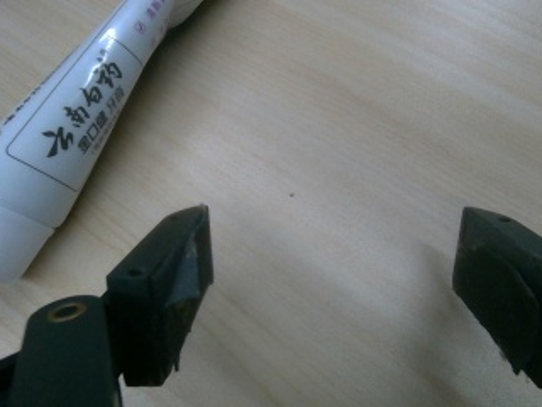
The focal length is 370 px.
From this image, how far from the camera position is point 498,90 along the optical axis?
0.443 ft

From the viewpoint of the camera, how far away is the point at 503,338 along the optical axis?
0.240 ft

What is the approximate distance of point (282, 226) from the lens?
0.124 m

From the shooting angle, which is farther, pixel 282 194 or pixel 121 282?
pixel 282 194

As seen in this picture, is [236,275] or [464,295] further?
[236,275]

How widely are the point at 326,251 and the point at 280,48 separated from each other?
88mm

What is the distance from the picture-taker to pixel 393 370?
105 mm

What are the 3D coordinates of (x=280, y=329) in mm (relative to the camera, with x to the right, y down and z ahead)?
(3, 39, 112)

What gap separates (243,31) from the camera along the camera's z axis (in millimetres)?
158

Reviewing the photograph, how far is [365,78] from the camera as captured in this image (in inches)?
5.63

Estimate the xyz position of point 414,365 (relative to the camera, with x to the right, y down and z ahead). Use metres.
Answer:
(0.042, 0.048, 0.105)

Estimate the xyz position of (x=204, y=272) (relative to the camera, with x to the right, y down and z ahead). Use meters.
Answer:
(-0.016, 0.016, 0.089)

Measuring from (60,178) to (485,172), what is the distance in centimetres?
13.8

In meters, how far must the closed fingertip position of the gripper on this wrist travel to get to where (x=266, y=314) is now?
0.032

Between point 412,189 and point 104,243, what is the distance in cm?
10.7

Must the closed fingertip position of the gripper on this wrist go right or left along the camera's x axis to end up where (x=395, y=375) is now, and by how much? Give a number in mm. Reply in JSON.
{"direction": "right", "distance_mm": 19}

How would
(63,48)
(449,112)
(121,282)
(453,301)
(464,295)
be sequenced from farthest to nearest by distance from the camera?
(63,48) > (449,112) > (453,301) > (464,295) > (121,282)

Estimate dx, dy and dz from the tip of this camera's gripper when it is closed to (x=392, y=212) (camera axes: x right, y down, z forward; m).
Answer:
(0.024, -0.005, 0.011)

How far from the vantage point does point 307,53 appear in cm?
15.0

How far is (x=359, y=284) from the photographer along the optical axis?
11.5 cm

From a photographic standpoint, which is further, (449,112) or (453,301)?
(449,112)

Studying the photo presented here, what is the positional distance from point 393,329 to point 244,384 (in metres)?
0.047

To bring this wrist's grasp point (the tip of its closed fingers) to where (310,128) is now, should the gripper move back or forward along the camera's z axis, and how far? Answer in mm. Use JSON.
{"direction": "forward", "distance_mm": 26}

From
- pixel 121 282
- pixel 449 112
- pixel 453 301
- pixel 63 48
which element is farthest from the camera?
pixel 63 48

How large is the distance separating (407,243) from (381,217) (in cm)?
1.2

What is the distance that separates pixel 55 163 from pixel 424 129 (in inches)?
4.81

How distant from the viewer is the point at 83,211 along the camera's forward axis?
133 mm
